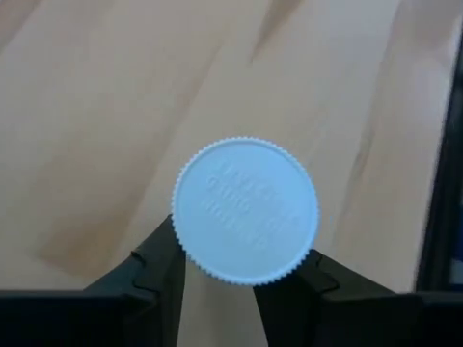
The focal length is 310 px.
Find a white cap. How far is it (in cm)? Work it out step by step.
Location: (245, 211)
Opposite edges: (172, 211), (318, 211)
Span in pixels = 318 - 172 = 146 px
True span: about 2.7 cm
Depth = focal length * true span / span in pixels = 310 * 2.7 / 146 = 5.7 cm
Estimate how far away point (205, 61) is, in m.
0.152
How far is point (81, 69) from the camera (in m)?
0.133
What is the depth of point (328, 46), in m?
0.179
